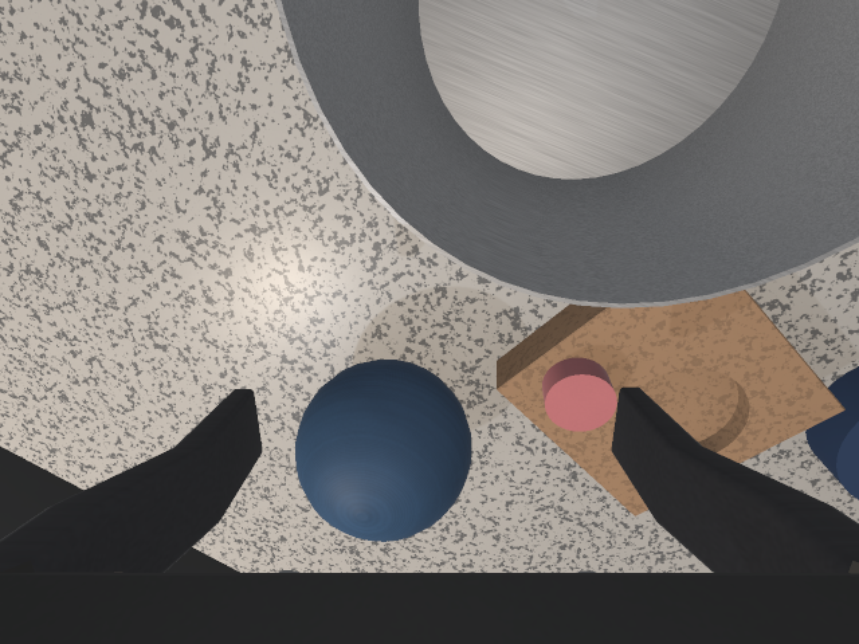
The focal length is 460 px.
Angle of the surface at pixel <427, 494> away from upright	53 degrees
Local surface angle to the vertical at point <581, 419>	90 degrees
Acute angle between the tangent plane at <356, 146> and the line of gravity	7 degrees
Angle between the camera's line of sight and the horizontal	63 degrees
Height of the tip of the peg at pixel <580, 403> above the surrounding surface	11 mm
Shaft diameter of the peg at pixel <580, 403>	24 mm
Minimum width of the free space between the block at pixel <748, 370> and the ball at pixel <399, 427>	15 mm
